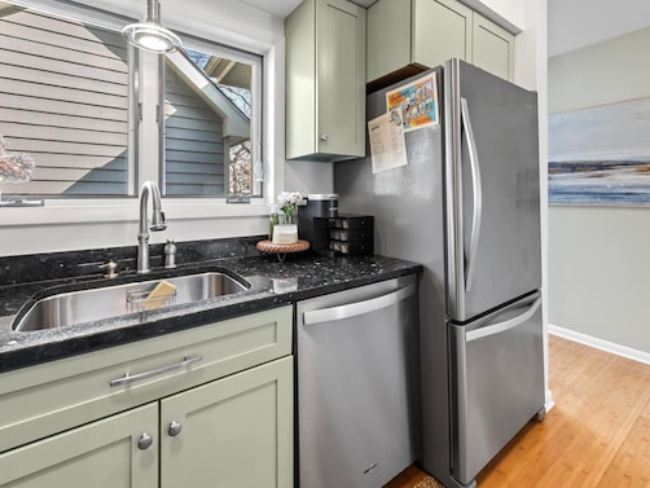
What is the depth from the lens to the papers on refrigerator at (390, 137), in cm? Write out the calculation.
Edge pixels: (384, 113), (390, 170)
Real span across the line of sight ≈ 29.1 cm
Apparent span = √((390 − 384)² + (170 − 113)²) = 57 px
Focal length ≈ 330 px
Depth = focal length × real span ÷ apparent span = 330 × 29.1 ÷ 57 = 168.5 cm
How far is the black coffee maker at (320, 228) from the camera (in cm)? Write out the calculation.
Edge pixels: (318, 194), (318, 254)
Real span across the line of sight ≈ 32.2 cm
Apparent span = 254 − 194 = 60 px
Depth = focal length × real span ÷ apparent span = 330 × 32.2 ÷ 60 = 177.1 cm
